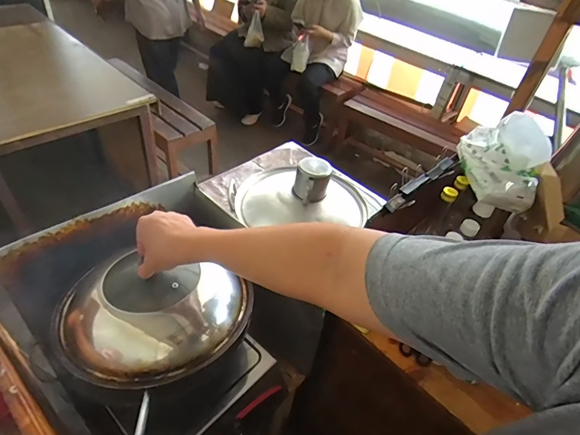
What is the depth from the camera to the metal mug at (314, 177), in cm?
85.4
